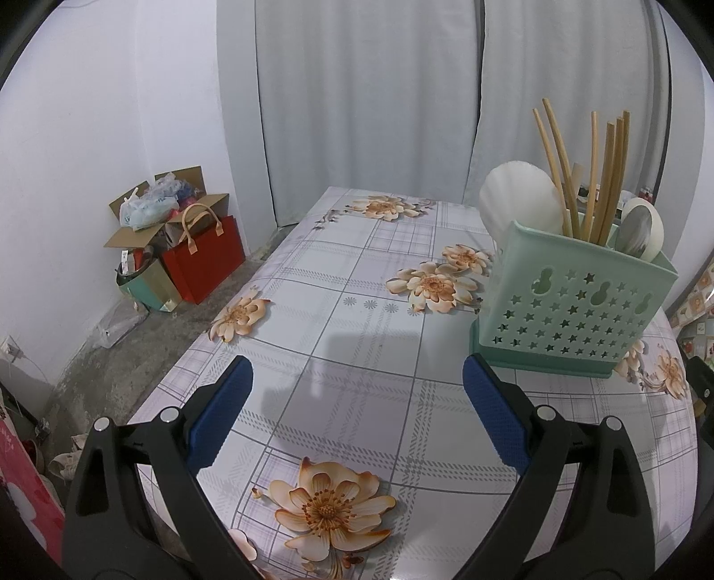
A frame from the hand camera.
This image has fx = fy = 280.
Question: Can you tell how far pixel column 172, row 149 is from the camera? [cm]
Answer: Around 94.3 centimeters.

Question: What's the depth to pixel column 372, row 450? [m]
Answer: Around 0.180 meters.

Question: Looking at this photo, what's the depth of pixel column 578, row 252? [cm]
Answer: Around 14.4 centimeters.

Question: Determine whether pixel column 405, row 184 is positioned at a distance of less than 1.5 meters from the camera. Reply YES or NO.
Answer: YES.

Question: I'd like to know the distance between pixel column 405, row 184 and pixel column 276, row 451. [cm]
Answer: Around 120.3 centimeters.

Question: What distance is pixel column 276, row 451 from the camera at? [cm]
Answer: Around 17.8 centimeters.

